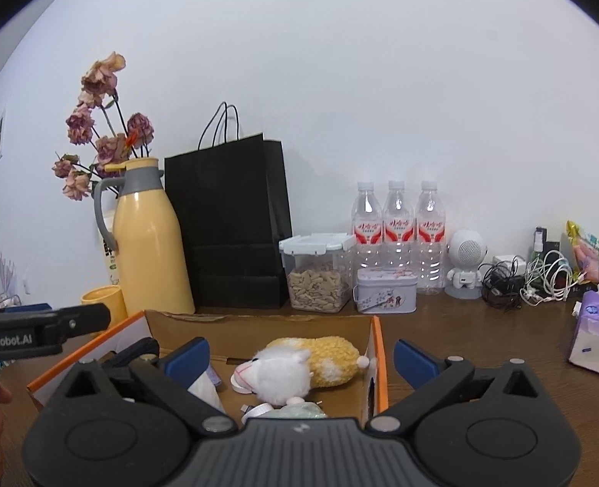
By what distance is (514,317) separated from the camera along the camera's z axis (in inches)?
14.70

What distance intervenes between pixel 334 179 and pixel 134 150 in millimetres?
426

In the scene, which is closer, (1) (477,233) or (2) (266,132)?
(1) (477,233)

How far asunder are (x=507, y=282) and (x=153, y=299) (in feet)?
2.17

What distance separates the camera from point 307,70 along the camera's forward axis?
54.6 centimetres

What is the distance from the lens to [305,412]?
6.80 inches

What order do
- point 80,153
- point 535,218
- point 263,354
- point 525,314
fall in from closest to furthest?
point 263,354, point 525,314, point 535,218, point 80,153

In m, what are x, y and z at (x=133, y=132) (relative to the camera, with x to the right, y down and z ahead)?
(-0.299, -0.208, 0.428)

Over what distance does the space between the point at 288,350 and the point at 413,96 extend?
21.47 inches

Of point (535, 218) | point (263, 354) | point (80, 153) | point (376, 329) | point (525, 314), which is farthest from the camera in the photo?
point (80, 153)

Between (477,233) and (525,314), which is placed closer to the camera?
(525,314)

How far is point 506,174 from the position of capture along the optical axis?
481 millimetres

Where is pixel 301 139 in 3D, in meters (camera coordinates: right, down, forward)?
(0.004, -0.223, 0.580)

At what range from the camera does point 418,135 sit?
0.52 m

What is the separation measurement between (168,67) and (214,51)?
0.15 meters

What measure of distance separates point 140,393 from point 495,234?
64.8cm

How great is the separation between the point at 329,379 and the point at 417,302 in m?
0.31

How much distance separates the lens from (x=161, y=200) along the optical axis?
18.37 inches

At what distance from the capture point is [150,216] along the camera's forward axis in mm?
444

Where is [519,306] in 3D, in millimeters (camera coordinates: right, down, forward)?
(412, 106, 406)

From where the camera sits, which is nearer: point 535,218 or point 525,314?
point 525,314

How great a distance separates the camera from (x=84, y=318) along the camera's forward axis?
13.5cm

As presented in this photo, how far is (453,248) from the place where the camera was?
0.49m
